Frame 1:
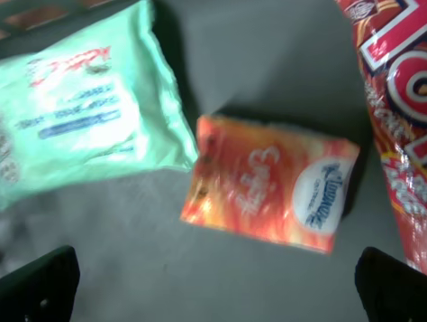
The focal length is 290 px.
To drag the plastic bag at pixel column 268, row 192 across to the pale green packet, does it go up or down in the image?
up

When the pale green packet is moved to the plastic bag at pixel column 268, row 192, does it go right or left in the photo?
right

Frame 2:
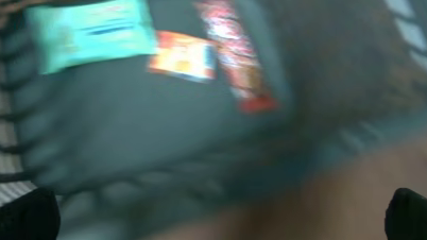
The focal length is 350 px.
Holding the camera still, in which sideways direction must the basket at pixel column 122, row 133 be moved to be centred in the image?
right

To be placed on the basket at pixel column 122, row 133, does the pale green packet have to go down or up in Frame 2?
down

